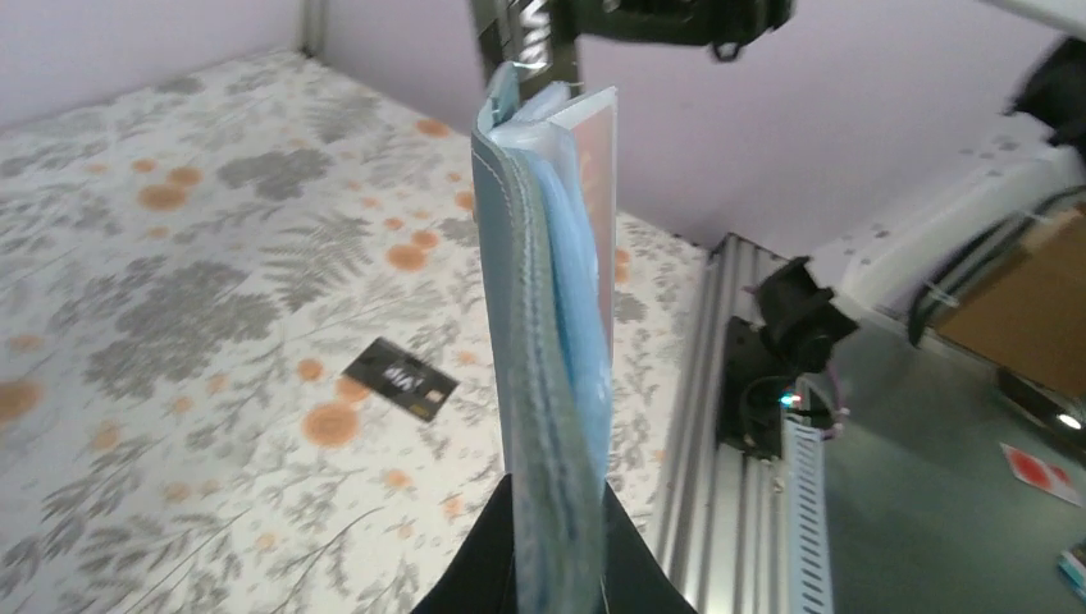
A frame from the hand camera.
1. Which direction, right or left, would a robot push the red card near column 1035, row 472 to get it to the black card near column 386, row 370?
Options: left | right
left
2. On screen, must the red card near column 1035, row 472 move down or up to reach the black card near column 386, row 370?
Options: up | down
up
